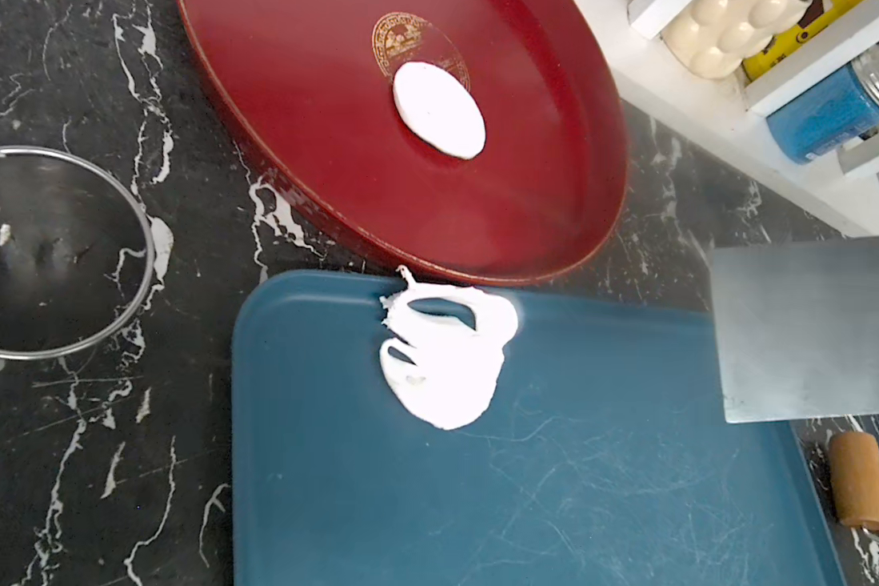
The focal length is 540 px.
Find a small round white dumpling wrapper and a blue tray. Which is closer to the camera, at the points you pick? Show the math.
Small round white dumpling wrapper: at (435, 105), depth ≈ 32.5 cm
Blue tray: at (451, 568), depth ≈ 23.4 cm
Comparison: 23.4 < 32.5
Closer to the camera: blue tray
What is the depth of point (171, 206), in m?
0.235
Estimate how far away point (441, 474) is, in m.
0.247
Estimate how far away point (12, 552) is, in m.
0.172
